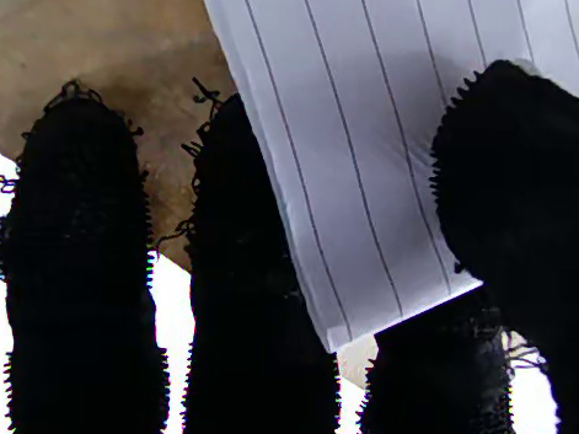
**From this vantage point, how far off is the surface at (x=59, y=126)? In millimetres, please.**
92

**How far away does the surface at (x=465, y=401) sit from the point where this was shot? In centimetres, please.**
10.5

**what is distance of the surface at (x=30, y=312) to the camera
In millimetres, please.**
90

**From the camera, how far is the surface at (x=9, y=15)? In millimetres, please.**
94

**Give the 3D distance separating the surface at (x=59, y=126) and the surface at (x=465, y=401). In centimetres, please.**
7.3

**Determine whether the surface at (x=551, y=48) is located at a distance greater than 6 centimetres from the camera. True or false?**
true

